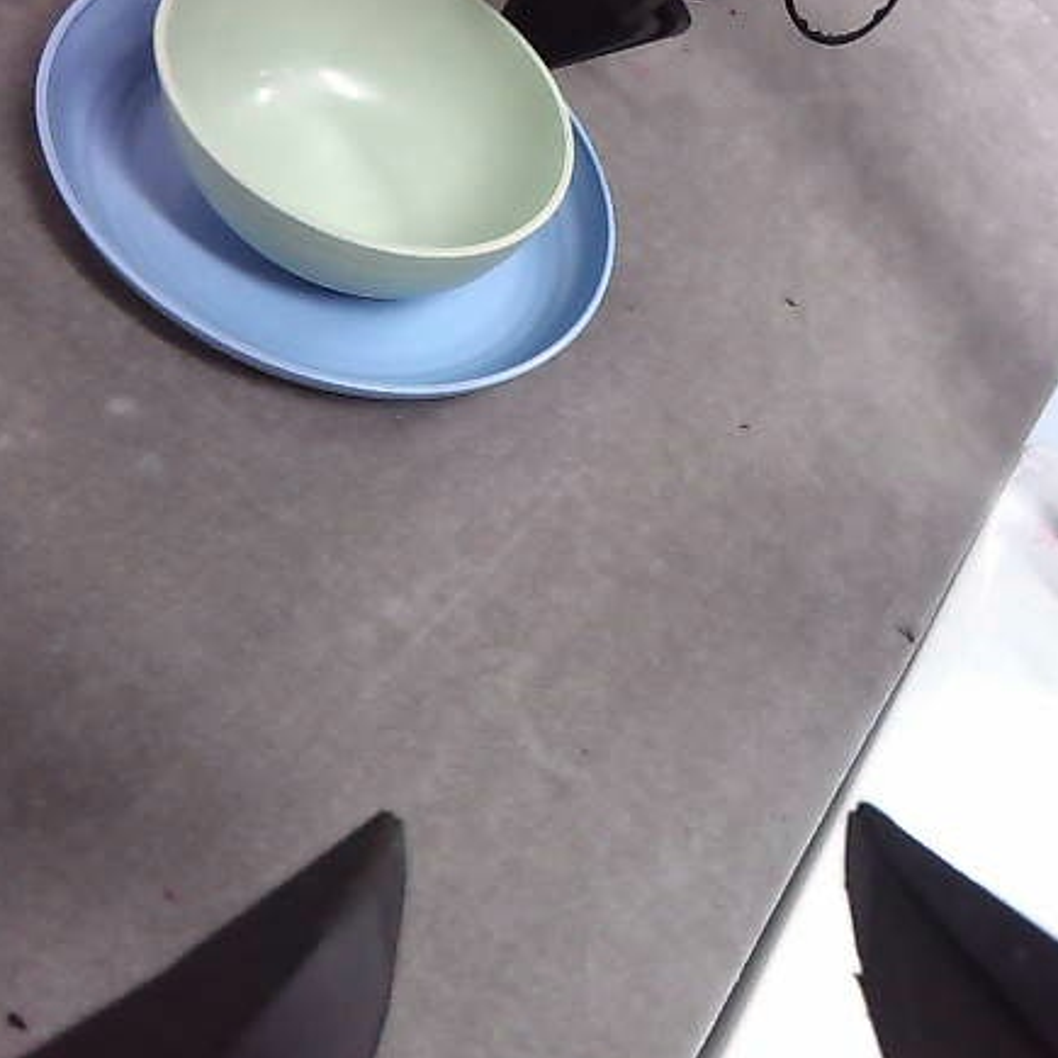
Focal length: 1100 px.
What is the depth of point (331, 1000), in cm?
9.8
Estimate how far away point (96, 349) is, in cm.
34.6
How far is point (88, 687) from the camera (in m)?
0.302
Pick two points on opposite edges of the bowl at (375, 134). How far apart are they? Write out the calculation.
True size ≈ 13.0 cm
Edge pixels: (178, 144), (572, 144)
Size in the image = 572 − 178 = 394 px
